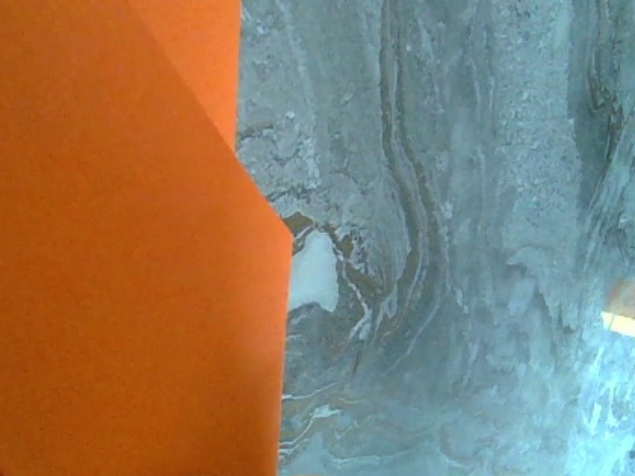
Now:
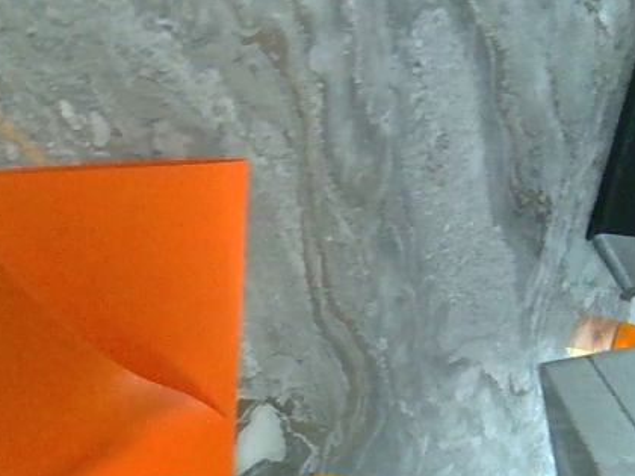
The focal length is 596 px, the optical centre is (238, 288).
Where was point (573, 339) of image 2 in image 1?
[621, 288]
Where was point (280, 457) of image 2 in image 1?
[331, 306]
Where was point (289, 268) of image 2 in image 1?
[364, 65]
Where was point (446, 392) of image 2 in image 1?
[501, 298]
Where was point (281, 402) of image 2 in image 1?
[340, 237]
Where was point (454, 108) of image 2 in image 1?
out of view
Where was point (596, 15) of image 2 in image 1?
out of view
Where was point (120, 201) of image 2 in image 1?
out of view
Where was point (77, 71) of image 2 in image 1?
out of view
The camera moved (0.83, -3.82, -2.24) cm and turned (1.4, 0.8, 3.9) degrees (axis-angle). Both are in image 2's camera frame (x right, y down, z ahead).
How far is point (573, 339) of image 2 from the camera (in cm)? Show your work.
In image 1: (621, 288)
Lens distortion: small
Corrected for the turn = (621, 288) rotated by (-1.4, -0.8, -3.9) degrees = (609, 277)
Disparity in y = 277 − 339 = -62 px
Pixels from centre = 277 − 288 = -11 px
Depth = (focal length × move down − pixels from centre × move ahead) ÷ disparity = (596 × (-3.82) − (-11) × (-2.24)) ÷ (-62) = (-2276.72 − 24.64) ÷ (-62) = -2301.36 ÷ (-62) = 37.1 cm
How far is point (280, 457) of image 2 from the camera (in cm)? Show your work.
In image 1: (331, 306)
Lens distortion: small
Corrected for the turn = (331, 306) rotated by (-1.4, -0.8, -3.9) degrees = (324, 314)
Disparity in y = 314 − 457 = -143 px
Pixels from centre = 314 − 288 = 26 px
Depth = (focal length × move down − pixels from centre × move ahead) ÷ disparity = (596 × (-3.82) − 26 × (-2.24)) ÷ (-143) = (-2276.72 − (-58.24)) ÷ (-143) = -2218.48 ÷ (-143) = 15.5 cm
